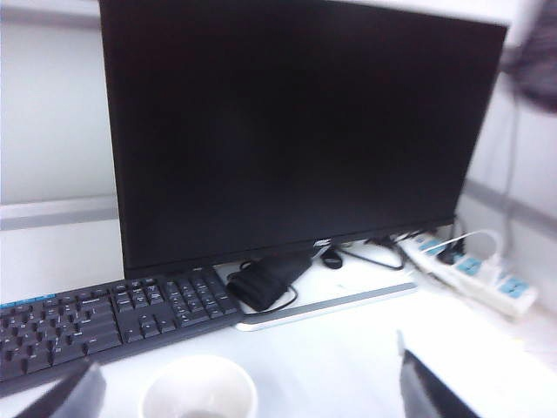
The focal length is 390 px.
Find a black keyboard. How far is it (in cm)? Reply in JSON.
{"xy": [117, 320], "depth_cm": 48.9}
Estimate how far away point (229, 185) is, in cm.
47.3
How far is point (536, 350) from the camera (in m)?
0.645
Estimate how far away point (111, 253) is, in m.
0.628
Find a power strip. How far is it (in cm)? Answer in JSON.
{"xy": [507, 293], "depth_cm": 72.2}
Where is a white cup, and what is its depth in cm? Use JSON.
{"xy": [197, 387], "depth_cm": 33.1}
